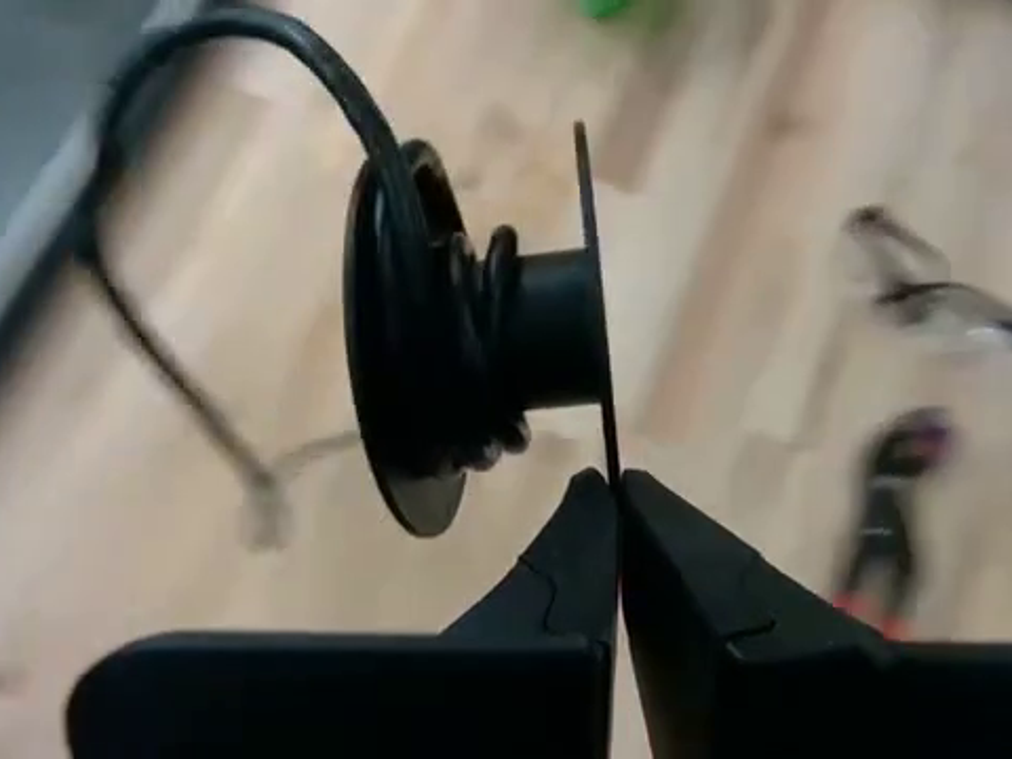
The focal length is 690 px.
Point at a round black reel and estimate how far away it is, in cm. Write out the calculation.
Position in the image: (477, 340)
Opposite edges: (346, 346), (604, 320)
Apparent size = √((604 - 346)² + (346 - 320)²) = 259 px
True size ≈ 4.4 cm
Distance from the camera = focal length · true size / apparent size = 690 · 4.4 / 259 = 11.7 cm
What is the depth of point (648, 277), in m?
0.48
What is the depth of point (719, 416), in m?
0.46
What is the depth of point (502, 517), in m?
0.43
